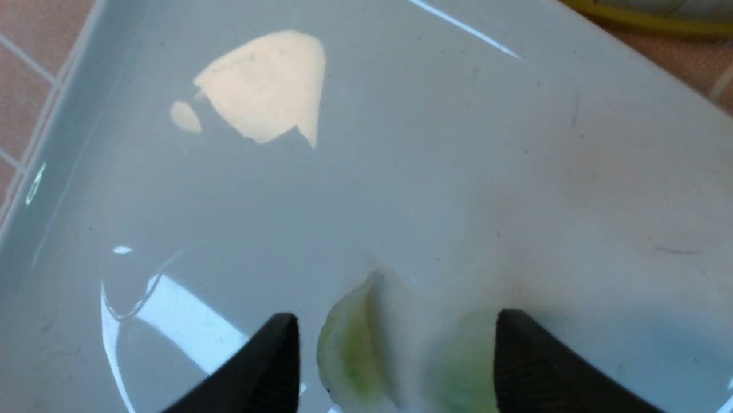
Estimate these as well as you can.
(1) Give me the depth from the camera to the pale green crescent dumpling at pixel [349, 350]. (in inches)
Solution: 7.3 inches
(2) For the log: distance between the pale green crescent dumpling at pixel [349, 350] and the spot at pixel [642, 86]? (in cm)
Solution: 12.7 centimetres
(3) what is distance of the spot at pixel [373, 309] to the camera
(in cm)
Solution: 18.5 centimetres
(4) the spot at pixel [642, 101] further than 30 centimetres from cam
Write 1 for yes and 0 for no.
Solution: 0
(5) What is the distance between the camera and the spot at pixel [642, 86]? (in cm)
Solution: 15.2 centimetres
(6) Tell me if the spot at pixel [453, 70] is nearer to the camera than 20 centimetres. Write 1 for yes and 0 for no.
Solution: 1
